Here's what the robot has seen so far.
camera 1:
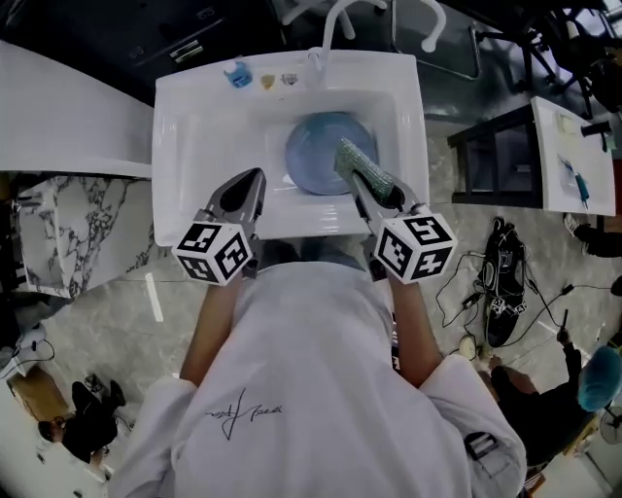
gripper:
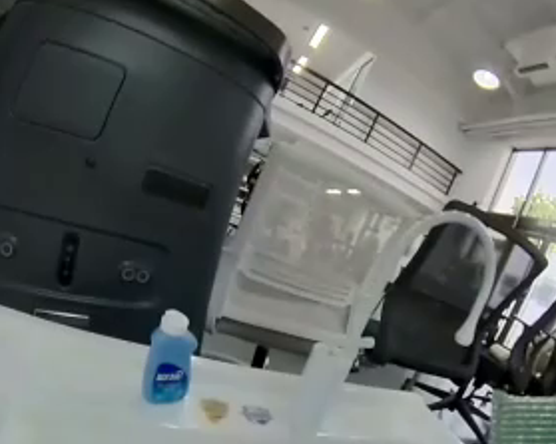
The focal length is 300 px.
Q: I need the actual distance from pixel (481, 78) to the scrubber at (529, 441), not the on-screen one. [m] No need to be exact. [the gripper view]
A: 6.5 m
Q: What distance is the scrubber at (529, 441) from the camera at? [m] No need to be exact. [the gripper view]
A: 0.1 m
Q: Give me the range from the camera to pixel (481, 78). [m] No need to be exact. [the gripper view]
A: 4.8 m
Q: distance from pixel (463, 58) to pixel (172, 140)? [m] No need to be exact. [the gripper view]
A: 6.3 m
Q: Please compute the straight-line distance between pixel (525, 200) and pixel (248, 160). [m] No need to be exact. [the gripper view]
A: 6.0 m
